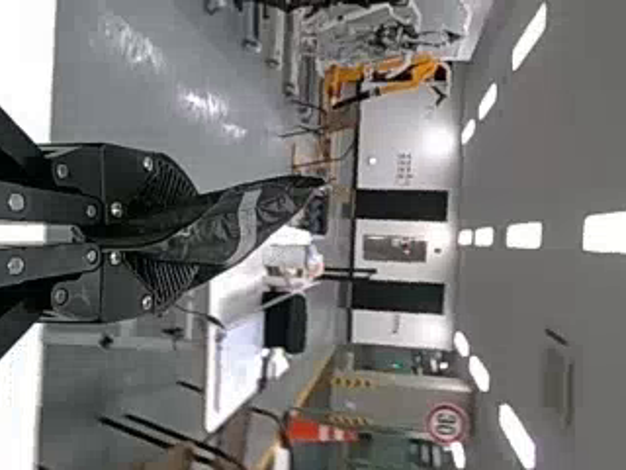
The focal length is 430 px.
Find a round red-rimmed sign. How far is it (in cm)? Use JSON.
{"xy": [447, 425], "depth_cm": 484.0}
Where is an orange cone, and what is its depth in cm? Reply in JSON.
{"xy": [308, 431], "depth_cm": 456.4}
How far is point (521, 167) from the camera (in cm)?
511.6
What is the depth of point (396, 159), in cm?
932.5
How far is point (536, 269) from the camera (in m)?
4.466
